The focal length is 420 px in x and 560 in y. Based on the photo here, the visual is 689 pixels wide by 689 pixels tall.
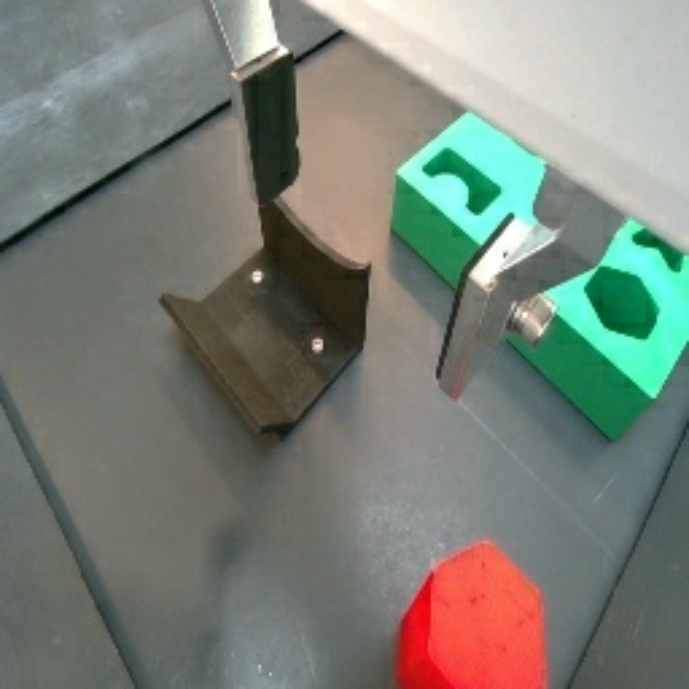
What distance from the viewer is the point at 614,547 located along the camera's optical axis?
277 mm

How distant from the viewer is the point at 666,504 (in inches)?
10.89

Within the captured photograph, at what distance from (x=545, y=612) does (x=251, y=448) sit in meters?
0.210

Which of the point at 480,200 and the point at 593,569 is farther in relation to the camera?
the point at 480,200

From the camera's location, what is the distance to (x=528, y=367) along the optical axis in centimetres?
33.8

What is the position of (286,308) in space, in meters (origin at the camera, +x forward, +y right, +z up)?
(0.354, -0.042, 0.023)

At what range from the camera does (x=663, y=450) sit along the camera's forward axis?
307 mm

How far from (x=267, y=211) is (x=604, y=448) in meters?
0.294

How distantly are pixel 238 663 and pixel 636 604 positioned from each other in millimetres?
237

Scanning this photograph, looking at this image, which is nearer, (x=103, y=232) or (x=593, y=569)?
(x=593, y=569)

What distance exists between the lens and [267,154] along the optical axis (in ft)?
0.488

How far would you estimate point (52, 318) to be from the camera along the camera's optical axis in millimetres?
356

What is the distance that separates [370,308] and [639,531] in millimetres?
228

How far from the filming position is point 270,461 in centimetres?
30.3

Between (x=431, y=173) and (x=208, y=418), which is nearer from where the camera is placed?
(x=208, y=418)

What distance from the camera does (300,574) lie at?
269 mm

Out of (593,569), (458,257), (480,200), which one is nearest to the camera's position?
(593,569)

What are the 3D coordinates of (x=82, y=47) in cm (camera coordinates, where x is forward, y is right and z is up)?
(41.0, -25.1, 22.0)

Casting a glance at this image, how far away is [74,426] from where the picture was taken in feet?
1.026

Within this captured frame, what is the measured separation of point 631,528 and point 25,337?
47.4cm

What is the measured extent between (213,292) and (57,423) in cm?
13.9

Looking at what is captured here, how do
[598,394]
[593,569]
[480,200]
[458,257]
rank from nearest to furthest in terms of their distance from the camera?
[593,569] → [598,394] → [458,257] → [480,200]

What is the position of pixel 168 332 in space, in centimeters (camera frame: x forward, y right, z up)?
(35.1, -14.1, 0.7)
